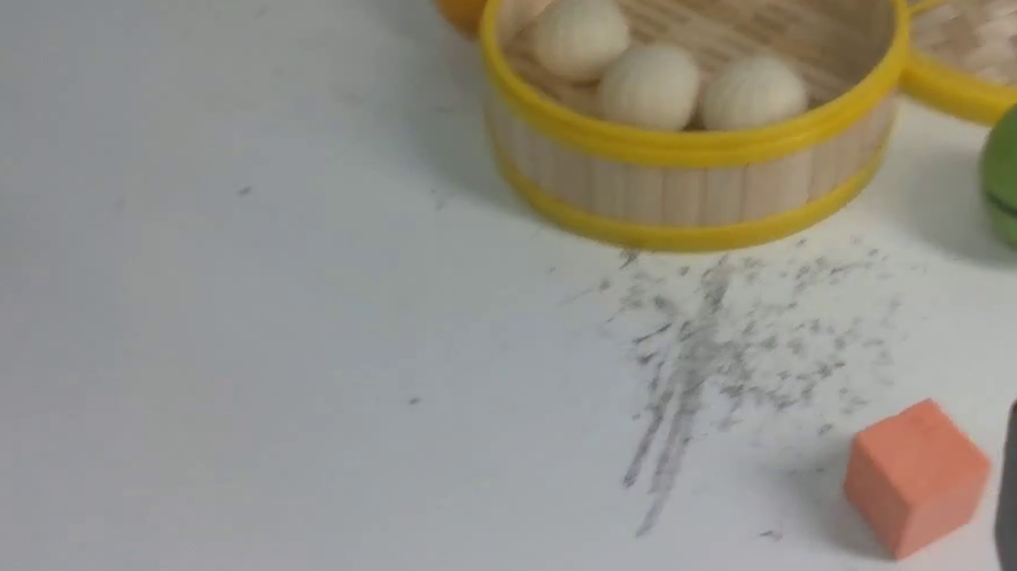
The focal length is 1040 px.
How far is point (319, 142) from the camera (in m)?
0.59
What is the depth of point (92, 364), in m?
0.47
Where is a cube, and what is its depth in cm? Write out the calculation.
Pixel: (915, 468)
Endpoints: (875, 423), (956, 529)
Size in the image = √((956 − 875)² + (529 − 423)²) = 133 px
Real size ≈ 4.8 cm
Distance from the camera = focal length × real size / size in the image = 1040 × 4.8 / 133 = 37.5 cm
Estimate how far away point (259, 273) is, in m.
0.51
